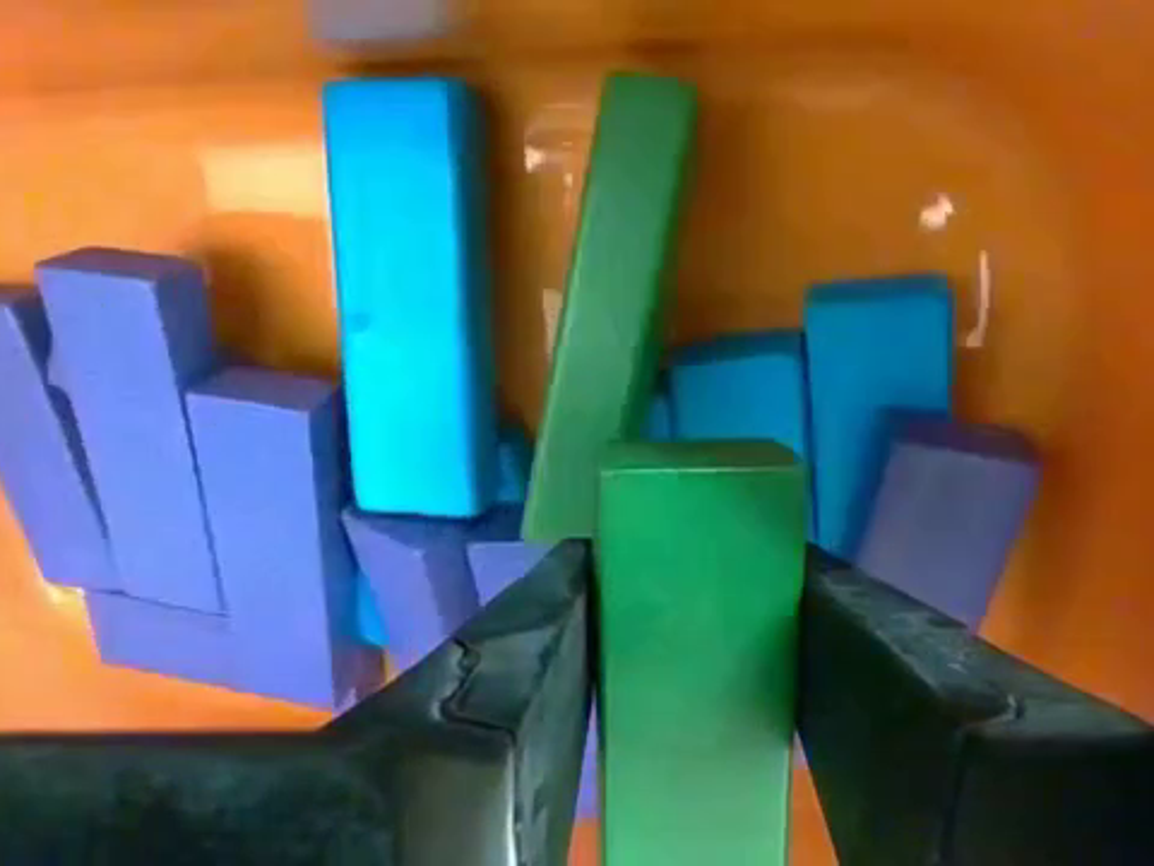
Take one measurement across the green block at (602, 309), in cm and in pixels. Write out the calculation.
Actual span ≈ 1.6 cm
Edges: (565, 302), (662, 321)
Span in the image = √((662 − 565)² + (321 − 302)²) = 99 px
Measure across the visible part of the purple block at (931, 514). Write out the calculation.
Actual span ≈ 2.4 cm
Edges: (876, 502), (1017, 534)
Span in the image = √((1017 − 876)² + (534 − 502)²) = 145 px
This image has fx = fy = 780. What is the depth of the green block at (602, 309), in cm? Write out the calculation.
Depth = focal length × actual span ÷ span in the image = 780 × 1.6 ÷ 99 = 12.6 cm
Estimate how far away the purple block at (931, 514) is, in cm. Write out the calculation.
Depth = focal length × actual span ÷ span in the image = 780 × 2.4 ÷ 145 = 12.9 cm
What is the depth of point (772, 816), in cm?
9.7
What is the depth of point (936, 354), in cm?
13.1
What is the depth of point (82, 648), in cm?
20.2
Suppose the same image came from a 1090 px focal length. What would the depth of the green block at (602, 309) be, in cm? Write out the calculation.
Depth = focal length × actual span ÷ span in the image = 1090 × 1.6 ÷ 99 = 17.6 cm
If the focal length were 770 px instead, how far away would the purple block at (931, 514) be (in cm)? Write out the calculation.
Depth = focal length × actual span ÷ span in the image = 770 × 2.4 ÷ 145 = 12.7 cm
